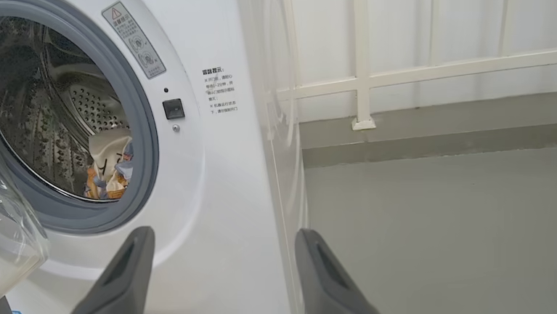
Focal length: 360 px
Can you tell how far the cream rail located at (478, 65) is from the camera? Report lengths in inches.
43.0 inches.
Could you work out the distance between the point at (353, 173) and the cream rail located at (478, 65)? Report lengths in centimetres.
43.9 centimetres.
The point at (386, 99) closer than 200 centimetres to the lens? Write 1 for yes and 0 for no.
1
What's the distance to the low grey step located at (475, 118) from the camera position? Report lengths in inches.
45.5 inches.
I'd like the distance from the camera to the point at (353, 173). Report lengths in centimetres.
113.3 centimetres.
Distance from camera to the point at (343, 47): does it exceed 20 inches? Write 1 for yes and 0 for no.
1
